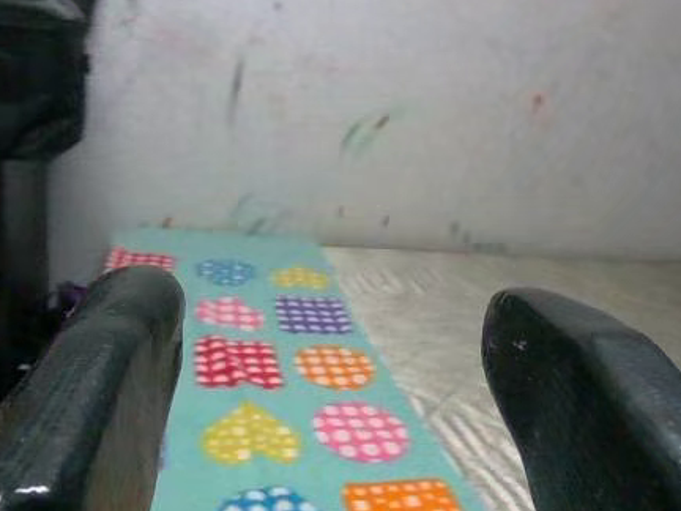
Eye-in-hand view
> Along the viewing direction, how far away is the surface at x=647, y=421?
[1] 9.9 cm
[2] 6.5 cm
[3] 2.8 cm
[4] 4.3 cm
[2]
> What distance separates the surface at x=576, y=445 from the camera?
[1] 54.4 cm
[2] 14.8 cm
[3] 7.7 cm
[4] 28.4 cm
[3]
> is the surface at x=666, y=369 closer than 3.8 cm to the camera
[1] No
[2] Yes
[1]
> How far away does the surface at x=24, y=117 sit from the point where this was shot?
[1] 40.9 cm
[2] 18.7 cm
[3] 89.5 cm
[3]
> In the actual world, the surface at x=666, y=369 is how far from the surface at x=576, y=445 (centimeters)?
1.4 cm.
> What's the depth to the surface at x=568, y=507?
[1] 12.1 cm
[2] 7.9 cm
[2]
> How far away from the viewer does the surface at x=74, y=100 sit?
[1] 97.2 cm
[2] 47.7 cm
[1]
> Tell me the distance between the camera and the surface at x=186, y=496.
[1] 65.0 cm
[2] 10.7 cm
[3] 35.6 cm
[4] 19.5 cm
[1]
